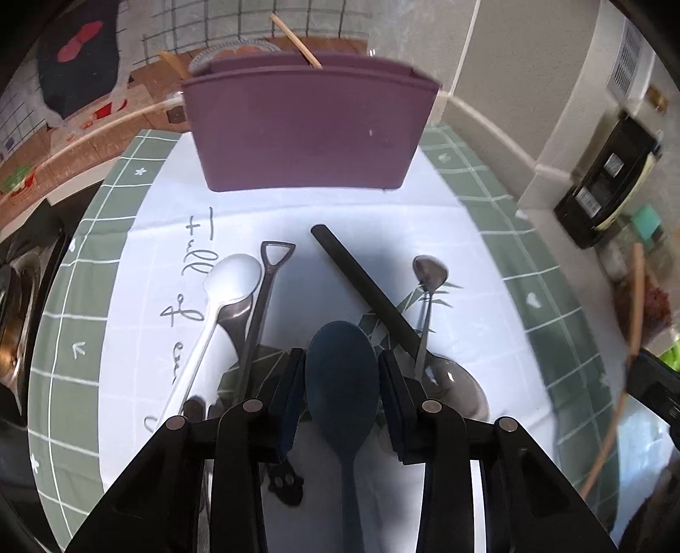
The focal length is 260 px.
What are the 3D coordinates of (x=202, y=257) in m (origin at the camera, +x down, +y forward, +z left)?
(-0.020, 0.162, 0.096)

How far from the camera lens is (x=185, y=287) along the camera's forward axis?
14.9cm

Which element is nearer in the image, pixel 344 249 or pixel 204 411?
pixel 204 411

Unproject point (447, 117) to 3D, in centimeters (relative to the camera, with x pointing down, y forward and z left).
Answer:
(-25.8, 31.2, -16.2)

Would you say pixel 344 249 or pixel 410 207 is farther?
pixel 410 207

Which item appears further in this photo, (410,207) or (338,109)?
(410,207)

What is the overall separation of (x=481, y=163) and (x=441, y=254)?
179mm

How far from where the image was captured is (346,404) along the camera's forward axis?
0.338ft

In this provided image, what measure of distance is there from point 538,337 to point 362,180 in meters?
0.19

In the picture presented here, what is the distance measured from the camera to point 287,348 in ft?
0.46

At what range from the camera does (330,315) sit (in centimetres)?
15.2

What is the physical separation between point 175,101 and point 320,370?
35.5 cm

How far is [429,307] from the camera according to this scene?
0.16m

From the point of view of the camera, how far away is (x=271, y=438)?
0.225ft

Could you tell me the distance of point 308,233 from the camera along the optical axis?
0.18 m

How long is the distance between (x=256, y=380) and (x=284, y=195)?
0.14 metres

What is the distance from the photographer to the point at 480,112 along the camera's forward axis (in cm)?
26.5
